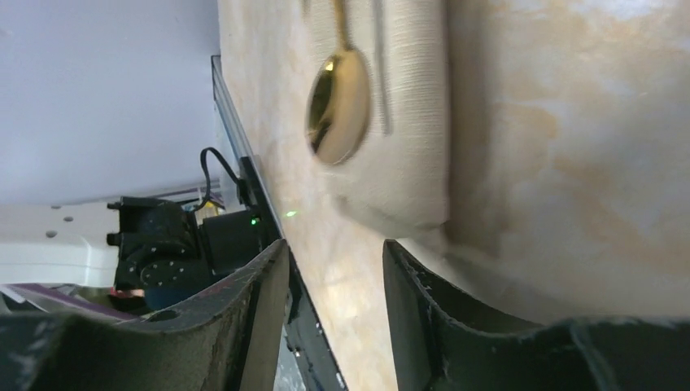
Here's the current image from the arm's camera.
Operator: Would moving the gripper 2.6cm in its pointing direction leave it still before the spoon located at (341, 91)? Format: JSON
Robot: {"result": true}
